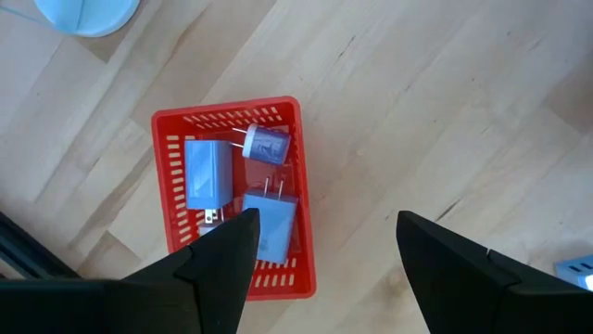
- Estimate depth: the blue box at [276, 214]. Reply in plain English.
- The camera sees the blue box at [276, 214] at a depth of 25.2 cm.
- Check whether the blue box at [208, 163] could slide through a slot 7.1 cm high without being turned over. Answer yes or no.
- yes
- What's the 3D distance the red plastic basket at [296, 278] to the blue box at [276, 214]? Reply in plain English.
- The actual distance between the red plastic basket at [296, 278] and the blue box at [276, 214] is close to 5.5 cm.
